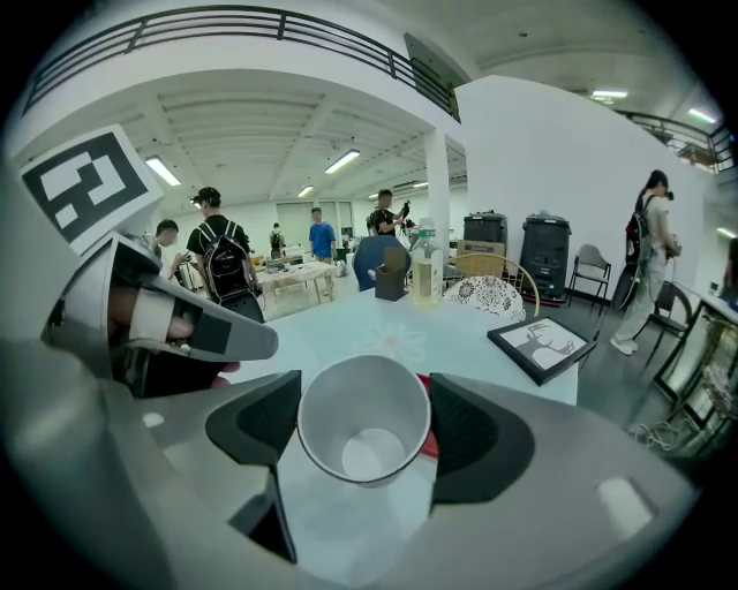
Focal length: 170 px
camera to the point at column 261, row 232 distance pls
Measure in m. -> 4.90 meters
Which of the tray seen at column 430, row 446 and the point at column 428, row 345 is at the greater distance from the camera? -> the point at column 428, row 345
Tell me the distance from the camera to the point at column 271, row 214. Measure in m. -> 4.89 meters
Say how far the point at column 509, row 363 is from the tray seen at column 430, row 446. Measure in m. -> 0.20 meters
Tell me the distance from the camera to the point at column 434, row 140. Measure in m. -> 1.92 meters
How much depth separates the point at column 509, row 363 from the point at column 516, row 231 in m? -> 1.78 meters
Work out how far the point at column 519, row 234 is from the camera's viewpoint. Measure in m. -> 1.99 meters
